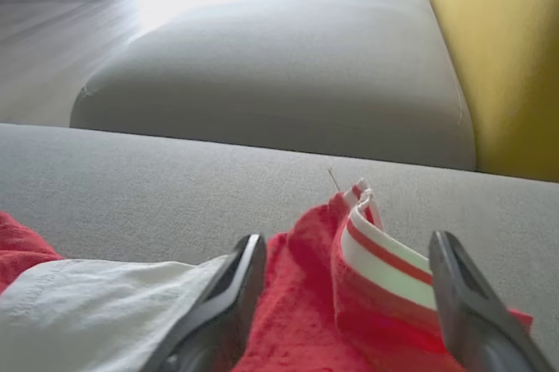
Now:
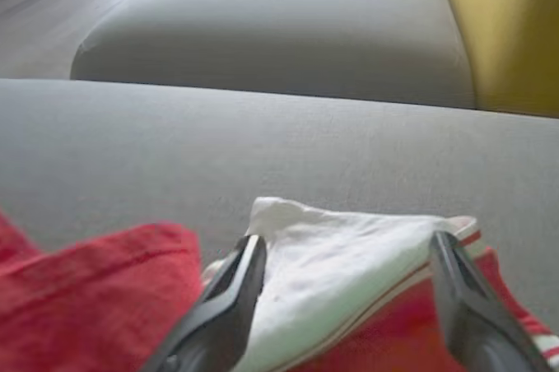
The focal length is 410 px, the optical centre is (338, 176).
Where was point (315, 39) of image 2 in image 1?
[320, 92]
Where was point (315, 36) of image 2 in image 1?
[320, 89]
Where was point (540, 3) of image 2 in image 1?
[543, 70]
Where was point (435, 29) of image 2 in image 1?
[437, 84]
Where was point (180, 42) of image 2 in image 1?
[185, 89]
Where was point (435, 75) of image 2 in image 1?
[438, 131]
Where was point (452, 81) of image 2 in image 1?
[454, 138]
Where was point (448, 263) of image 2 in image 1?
on the gripper
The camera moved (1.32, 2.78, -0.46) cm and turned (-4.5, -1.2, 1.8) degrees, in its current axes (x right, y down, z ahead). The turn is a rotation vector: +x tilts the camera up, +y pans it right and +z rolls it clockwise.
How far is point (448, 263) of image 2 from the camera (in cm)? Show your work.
Same point in image 1: it moves with the camera, so can't triangulate
Depth ≈ 9.1 cm
